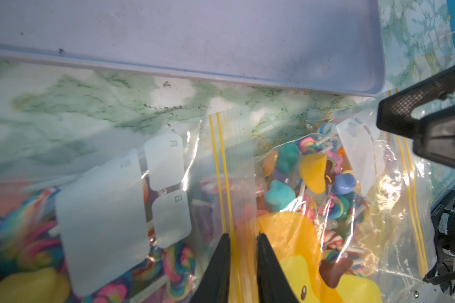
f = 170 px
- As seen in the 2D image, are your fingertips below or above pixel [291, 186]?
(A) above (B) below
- (B) below
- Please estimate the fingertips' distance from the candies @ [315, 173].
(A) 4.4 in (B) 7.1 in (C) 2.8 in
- (C) 2.8 in
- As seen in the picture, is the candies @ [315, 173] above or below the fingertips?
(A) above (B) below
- (A) above
